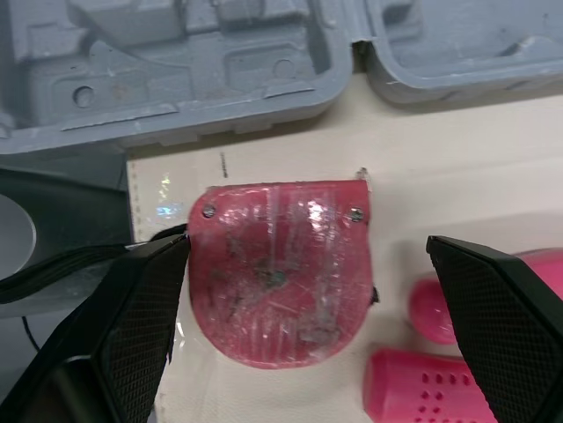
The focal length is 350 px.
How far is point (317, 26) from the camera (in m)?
0.113
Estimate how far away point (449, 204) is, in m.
0.122
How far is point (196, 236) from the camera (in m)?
0.100
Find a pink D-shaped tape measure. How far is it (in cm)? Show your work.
Position in the image: (280, 272)
Edges: (276, 183), (284, 367)
Apparent size = sqrt((284 - 276)^2 + (367 - 183)^2) = 184 px
Real size ≈ 5.2 cm
Distance = focal length * real size / apparent size = 350 * 5.2 / 184 = 9.9 cm
